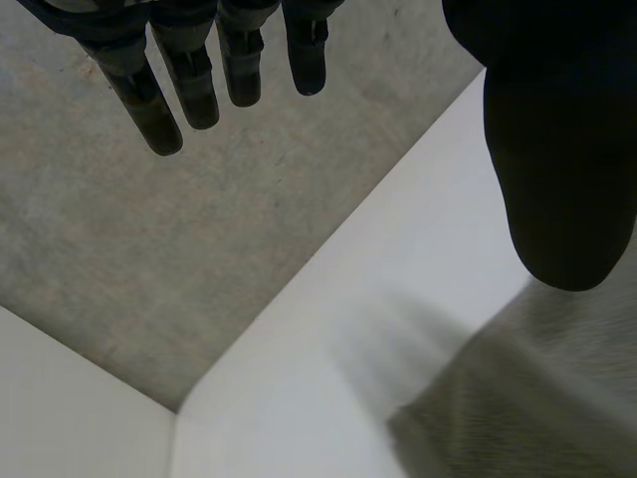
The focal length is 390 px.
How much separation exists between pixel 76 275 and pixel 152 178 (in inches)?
6.95

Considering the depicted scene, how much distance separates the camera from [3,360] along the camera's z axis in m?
0.458

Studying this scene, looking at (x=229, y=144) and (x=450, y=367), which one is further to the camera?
(x=229, y=144)

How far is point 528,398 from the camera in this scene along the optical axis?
21.9 centimetres

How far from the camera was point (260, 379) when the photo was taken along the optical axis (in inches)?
18.68

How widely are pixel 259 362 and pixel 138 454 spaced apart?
0.184m

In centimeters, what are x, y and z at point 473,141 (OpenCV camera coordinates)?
(19.2, -12.6, 48.6)

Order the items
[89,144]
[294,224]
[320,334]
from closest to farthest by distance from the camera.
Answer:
1. [320,334]
2. [89,144]
3. [294,224]

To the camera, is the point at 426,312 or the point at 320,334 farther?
the point at 320,334

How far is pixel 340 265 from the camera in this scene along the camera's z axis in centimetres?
53.1

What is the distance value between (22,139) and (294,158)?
36.2 cm

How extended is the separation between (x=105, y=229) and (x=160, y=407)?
0.938 ft

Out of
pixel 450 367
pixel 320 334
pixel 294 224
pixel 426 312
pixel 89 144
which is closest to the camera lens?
pixel 450 367

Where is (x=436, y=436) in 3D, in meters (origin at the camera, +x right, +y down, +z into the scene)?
(0.073, 0.122, 0.244)

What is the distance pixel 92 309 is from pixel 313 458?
425 millimetres

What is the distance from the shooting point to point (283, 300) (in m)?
0.601

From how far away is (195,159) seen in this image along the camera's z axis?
0.565 metres

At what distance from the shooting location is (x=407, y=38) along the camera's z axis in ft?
2.010

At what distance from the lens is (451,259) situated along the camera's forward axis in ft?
1.171

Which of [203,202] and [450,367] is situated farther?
[203,202]

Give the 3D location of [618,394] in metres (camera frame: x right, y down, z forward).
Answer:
(0.147, 0.075, 0.190)

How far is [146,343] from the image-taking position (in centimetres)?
60.1

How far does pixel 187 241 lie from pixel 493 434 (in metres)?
0.484
